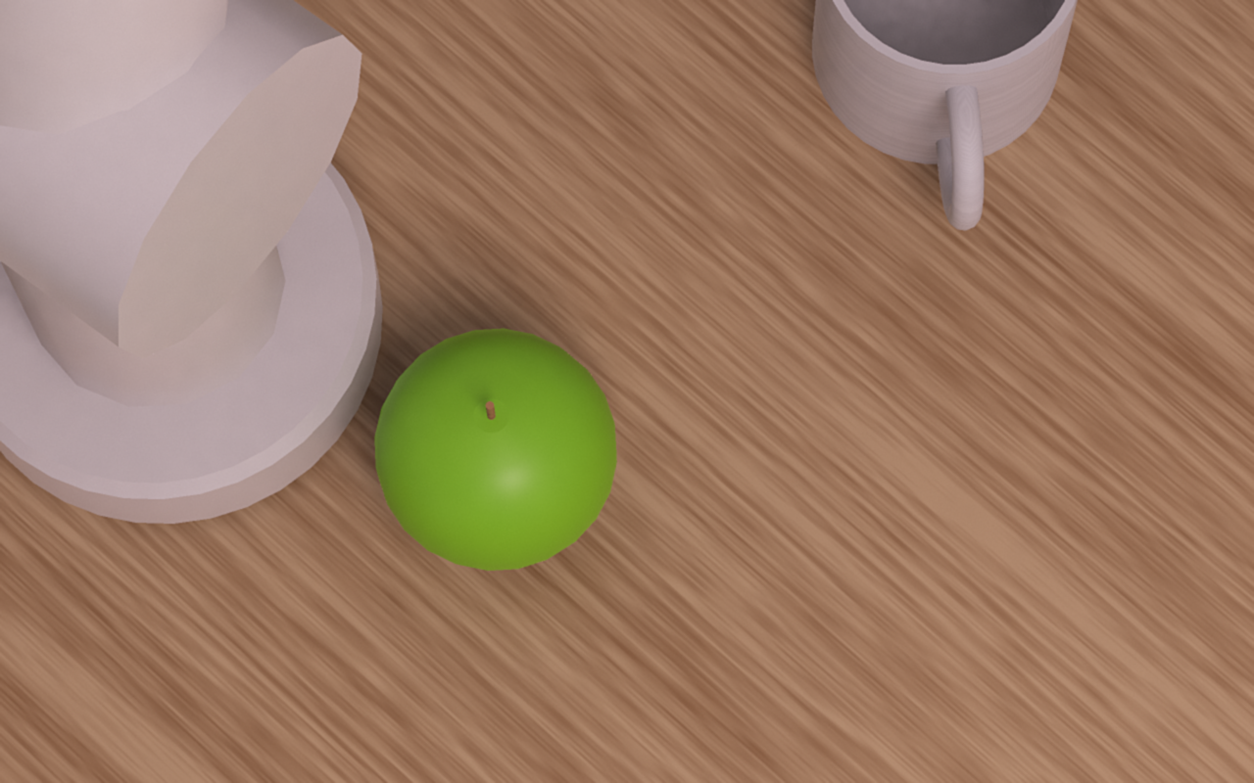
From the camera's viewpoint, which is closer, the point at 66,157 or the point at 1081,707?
the point at 66,157

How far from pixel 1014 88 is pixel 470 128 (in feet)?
0.589

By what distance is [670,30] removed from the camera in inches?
48.48

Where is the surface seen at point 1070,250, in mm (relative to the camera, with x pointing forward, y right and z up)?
(1206, 143, 46)

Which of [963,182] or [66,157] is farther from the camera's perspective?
[963,182]

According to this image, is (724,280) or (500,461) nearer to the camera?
(500,461)

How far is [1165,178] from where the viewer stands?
121.4 centimetres

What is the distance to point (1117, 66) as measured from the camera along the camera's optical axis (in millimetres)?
1226

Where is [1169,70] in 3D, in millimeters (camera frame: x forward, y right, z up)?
(1225, 177, 105)

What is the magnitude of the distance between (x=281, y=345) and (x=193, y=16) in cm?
23.7

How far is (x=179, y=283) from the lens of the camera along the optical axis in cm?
100.1

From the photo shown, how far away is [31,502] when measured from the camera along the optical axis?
1.183m

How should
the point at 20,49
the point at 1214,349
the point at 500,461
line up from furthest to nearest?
1. the point at 1214,349
2. the point at 500,461
3. the point at 20,49

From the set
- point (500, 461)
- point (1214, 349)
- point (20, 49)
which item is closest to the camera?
point (20, 49)

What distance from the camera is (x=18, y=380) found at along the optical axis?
45.63 inches

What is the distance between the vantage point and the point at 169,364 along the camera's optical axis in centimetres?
111.9

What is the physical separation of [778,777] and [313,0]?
11.86 inches

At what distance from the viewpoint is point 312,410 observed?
1.155 meters

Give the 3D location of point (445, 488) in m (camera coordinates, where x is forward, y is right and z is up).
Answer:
(1.119, -0.054, -0.029)

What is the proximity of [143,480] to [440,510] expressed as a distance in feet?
0.315

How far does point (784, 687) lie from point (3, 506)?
0.829 feet

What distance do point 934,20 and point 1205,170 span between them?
10.1 centimetres

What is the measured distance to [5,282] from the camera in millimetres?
1169
